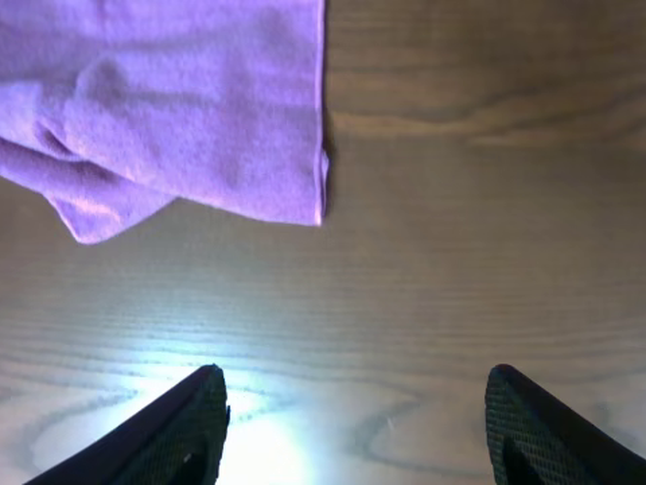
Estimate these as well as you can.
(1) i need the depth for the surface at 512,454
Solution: Roughly 2.9 in.
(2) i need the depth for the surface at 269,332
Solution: Roughly 11.9 in.
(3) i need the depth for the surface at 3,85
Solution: Roughly 10.5 in.
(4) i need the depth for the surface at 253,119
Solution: Roughly 11.0 in.
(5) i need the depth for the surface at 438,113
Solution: Roughly 11.6 in.
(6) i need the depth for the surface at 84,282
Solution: Roughly 12.2 in.
